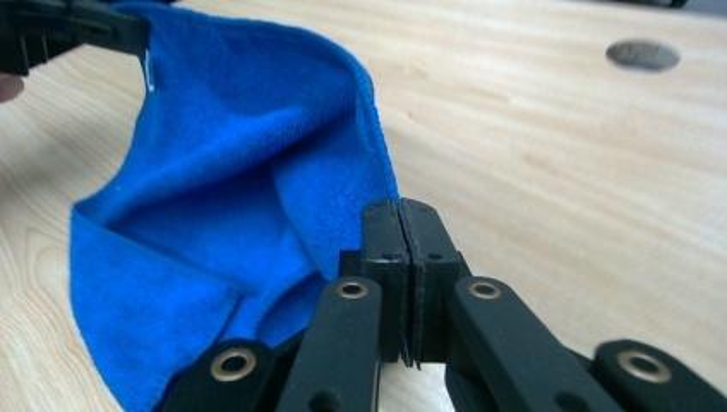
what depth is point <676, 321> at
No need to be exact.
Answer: Approximately 16 cm.
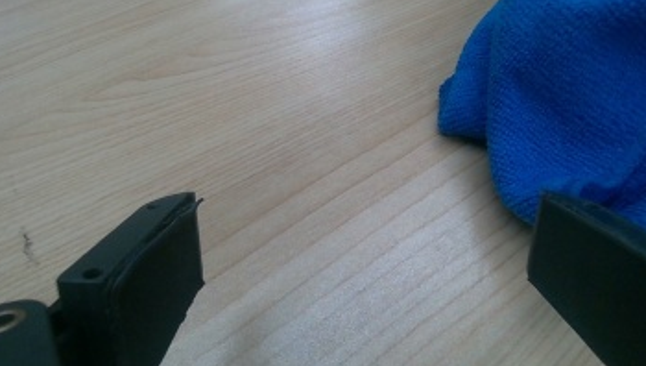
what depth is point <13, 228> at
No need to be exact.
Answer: Approximately 15 cm.
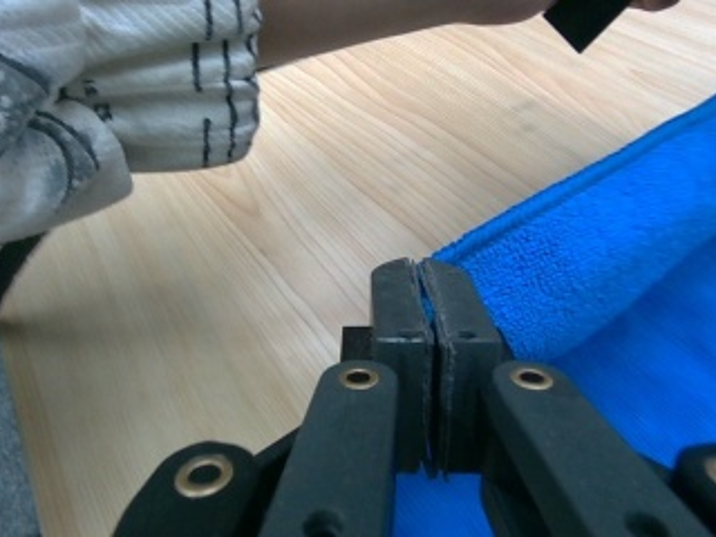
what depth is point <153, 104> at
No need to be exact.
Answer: Approximately 14 cm.
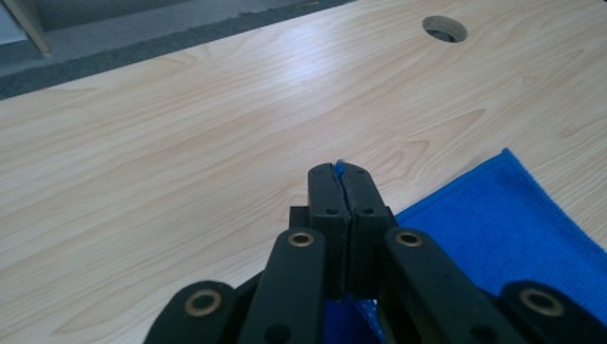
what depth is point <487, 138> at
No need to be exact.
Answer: Approximately 25 cm.
